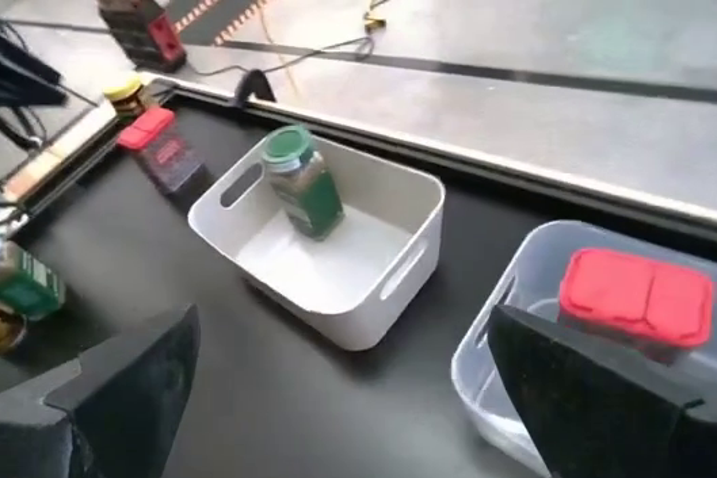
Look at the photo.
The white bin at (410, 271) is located 23.4 cm from the end effector's fingertips.
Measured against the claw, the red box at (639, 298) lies right.
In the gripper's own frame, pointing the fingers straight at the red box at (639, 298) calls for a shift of 16.8 cm to the right and 5.3 cm down.
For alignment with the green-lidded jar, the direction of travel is left.
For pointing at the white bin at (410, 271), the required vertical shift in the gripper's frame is down.
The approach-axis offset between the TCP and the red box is 11.6 cm.
